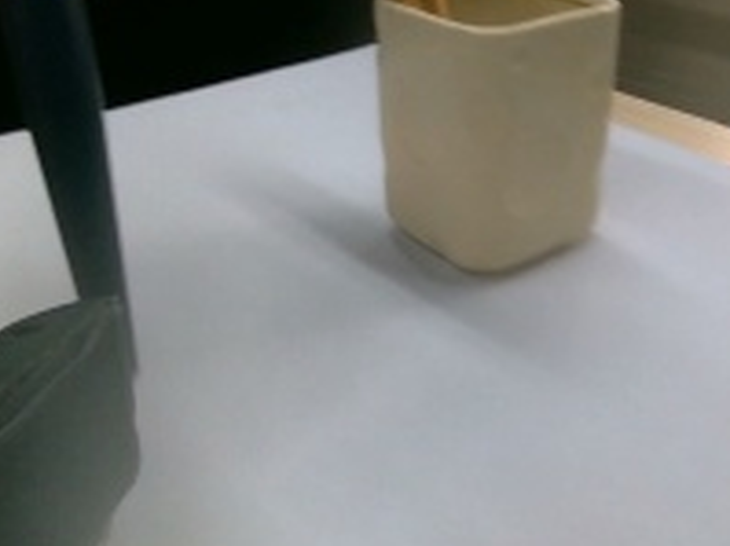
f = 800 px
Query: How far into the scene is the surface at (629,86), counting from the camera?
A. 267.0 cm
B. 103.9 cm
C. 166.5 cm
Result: C.
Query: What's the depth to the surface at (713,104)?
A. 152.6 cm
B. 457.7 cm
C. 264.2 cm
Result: A.
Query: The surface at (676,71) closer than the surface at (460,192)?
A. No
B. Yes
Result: A.
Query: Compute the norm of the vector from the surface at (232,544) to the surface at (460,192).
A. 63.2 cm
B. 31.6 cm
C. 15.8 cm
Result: C.
